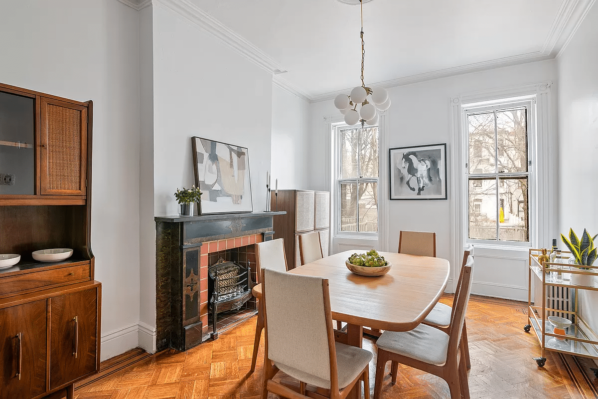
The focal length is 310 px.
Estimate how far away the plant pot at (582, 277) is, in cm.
238.7
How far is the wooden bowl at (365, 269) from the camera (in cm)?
217.0
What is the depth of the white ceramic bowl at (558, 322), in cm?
248.5
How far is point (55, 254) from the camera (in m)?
1.887
